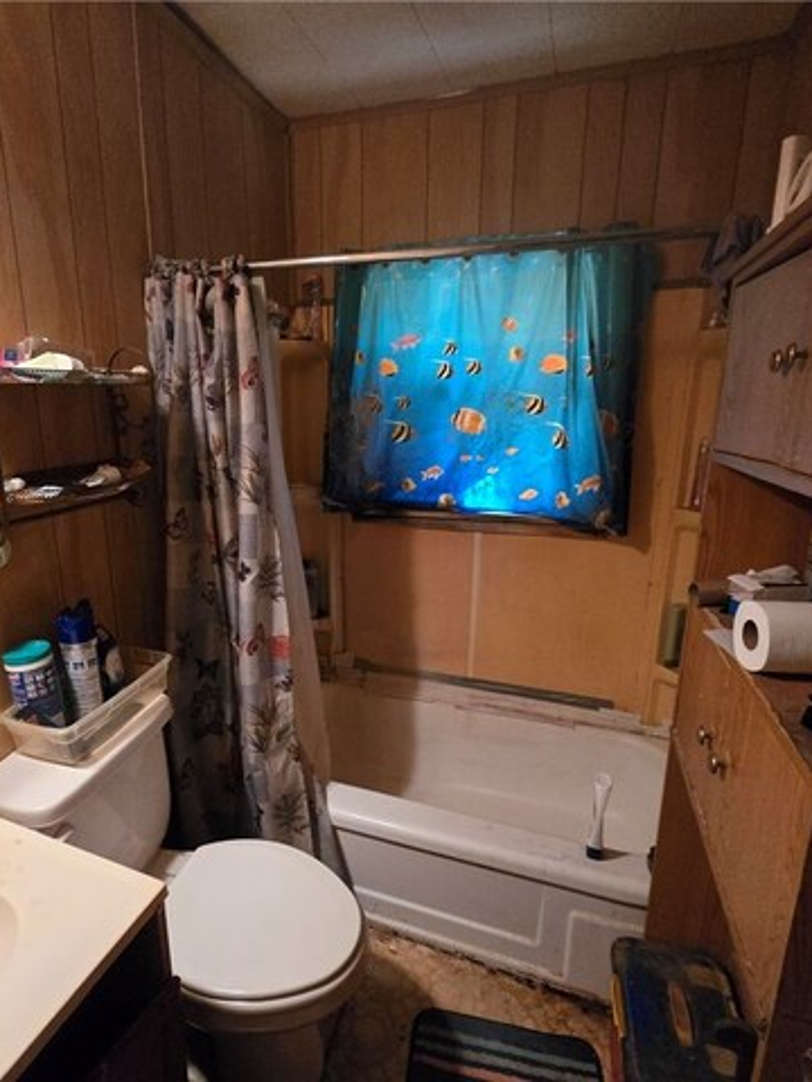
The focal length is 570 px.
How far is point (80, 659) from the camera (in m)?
1.109
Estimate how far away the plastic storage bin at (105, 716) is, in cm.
108.1
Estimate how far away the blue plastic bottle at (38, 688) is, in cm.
106.0
